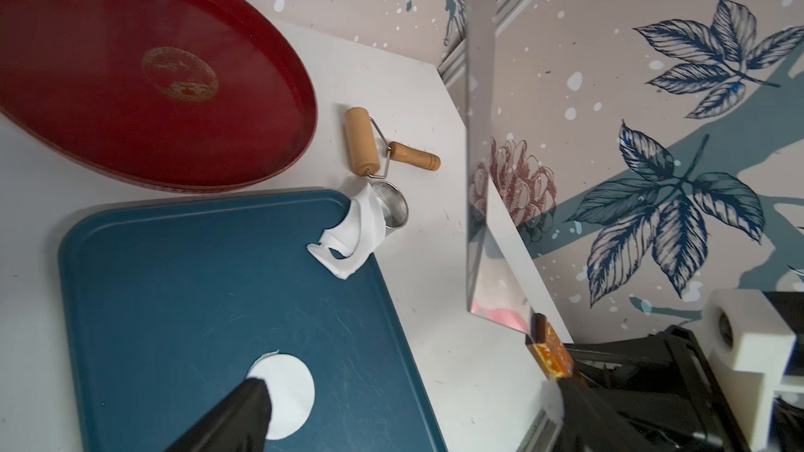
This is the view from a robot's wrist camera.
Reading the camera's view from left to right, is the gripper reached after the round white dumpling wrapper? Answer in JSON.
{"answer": "yes"}

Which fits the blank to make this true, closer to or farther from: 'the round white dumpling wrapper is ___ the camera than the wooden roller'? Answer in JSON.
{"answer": "closer to"}

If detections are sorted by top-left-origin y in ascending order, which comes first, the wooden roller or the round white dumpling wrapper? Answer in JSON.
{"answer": "the wooden roller"}

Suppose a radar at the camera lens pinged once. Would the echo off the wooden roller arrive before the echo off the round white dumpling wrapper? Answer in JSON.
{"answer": "no"}

